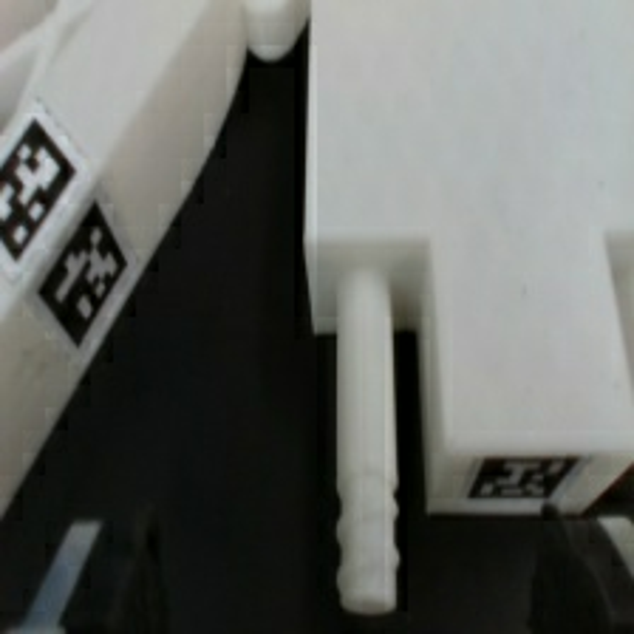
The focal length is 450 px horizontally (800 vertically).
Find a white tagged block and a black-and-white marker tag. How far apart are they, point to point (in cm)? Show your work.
White tagged block: pixel (474, 157), depth ≈ 11.5 cm
Black-and-white marker tag: pixel (510, 479), depth ≈ 10.7 cm
Offset in the image plane ≈ 4.5 cm
Depth offset = 11.5 - 10.7 = 0.8 cm
Distance = √(offset in the image plane² + depth offset²) = √(4.5² + 0.8²) = 4.6 cm
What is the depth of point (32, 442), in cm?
13.0
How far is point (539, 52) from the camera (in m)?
0.123
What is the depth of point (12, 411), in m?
0.121
